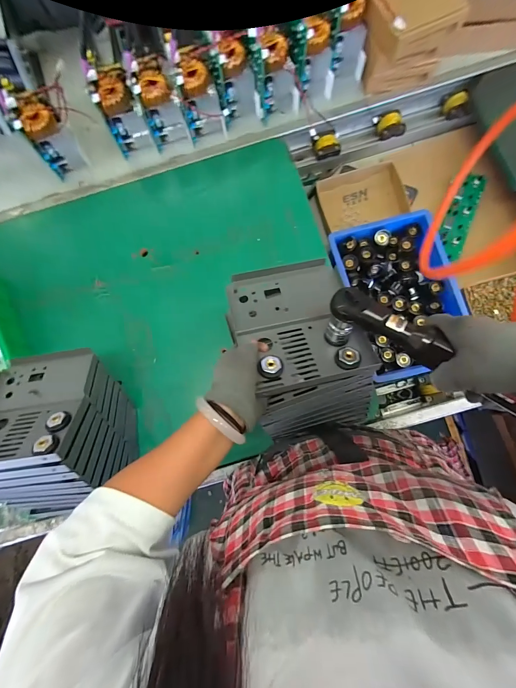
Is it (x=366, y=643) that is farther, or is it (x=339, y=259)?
(x=339, y=259)

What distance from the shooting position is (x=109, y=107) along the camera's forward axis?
54.0cm

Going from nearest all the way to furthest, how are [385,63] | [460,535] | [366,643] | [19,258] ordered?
[366,643], [460,535], [385,63], [19,258]

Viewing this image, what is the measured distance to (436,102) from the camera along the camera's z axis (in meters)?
0.648

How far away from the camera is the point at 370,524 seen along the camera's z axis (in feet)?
0.603

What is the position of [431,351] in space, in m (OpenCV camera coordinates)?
(0.171, 0.007, 0.302)

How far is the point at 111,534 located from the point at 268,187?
623mm

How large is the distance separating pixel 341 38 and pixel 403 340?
61.3 cm

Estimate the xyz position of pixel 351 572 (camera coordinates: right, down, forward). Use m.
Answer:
(0.058, 0.141, 0.188)

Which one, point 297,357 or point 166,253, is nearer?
point 297,357

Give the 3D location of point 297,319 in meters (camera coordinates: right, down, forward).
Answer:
(0.053, -0.033, 0.406)

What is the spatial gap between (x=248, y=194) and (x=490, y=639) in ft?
2.226

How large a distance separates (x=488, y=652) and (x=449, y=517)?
6.8 cm

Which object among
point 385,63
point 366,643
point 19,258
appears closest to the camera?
point 366,643

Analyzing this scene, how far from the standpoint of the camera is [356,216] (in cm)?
67.5

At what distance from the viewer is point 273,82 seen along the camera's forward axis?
1.971ft

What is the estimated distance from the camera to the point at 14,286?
613mm

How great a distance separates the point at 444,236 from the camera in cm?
63.5

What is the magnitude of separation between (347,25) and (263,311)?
1.831 feet

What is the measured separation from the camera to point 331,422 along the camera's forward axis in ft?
1.480

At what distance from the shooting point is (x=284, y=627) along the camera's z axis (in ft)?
0.564

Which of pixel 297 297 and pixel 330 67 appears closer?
pixel 297 297

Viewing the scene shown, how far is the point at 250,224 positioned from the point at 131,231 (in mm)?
246
